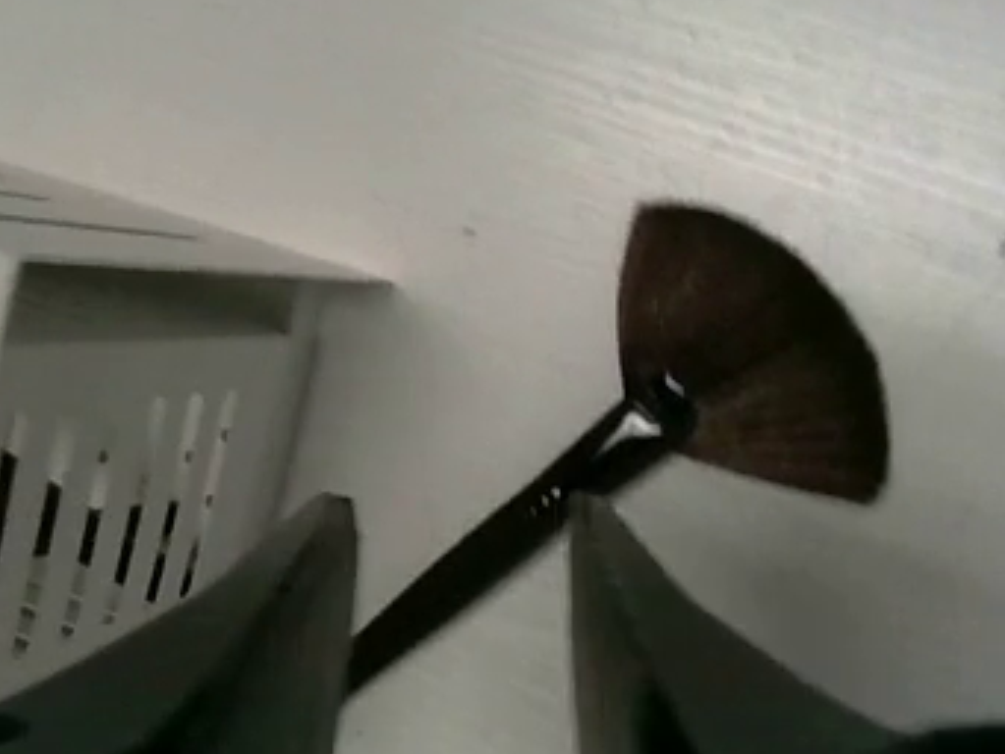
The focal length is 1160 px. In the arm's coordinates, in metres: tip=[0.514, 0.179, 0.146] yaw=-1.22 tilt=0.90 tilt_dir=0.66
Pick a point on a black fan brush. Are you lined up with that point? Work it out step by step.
Black fan brush: pixel (750, 363)
Spot straight below the gripper: (673, 448)
Gap right in the image ≈ 0.017 m
Gap up in the image ≈ 0.019 m
Image right, in the arm's axes = (cos(yaw), sin(yaw)) = (cos(-1.22), sin(-1.22)) = (0.344, -0.939)
Image up, in the arm's axes = (-sin(yaw), cos(yaw)) = (0.939, 0.344)
Move = gap right · image right + gap up · image up = 0.017 · (0.344, -0.939) + 0.019 · (0.939, 0.344) = (0.024, -0.009) m
New position = tip + move = (0.514, 0.179) + (0.024, -0.009) = (0.538, 0.170) m
Length of the move = √(0.024² + (-0.009)²) = 0.026 m
Lined up (within 0.02 m)? 0.026 ≥ 0.02, so no
